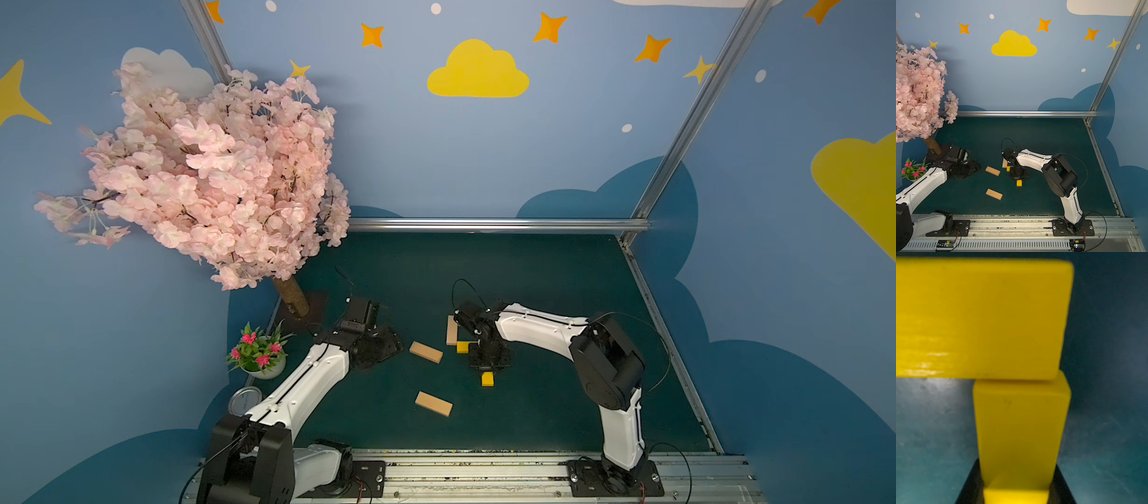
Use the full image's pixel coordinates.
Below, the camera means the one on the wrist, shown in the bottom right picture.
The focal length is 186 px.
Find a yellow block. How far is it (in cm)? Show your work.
Pixel: (1019, 435)
Edge pixels: (980, 459), (1058, 451)
Size in the image = √((1058 - 980)² + (459 - 451)²) = 78 px
Actual size ≈ 3.0 cm
Depth = focal length × actual size / size in the image = 186 × 3.0 / 78 = 7.2 cm
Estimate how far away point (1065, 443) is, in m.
0.090
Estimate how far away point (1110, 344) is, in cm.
6.6
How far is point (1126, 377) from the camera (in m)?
0.073
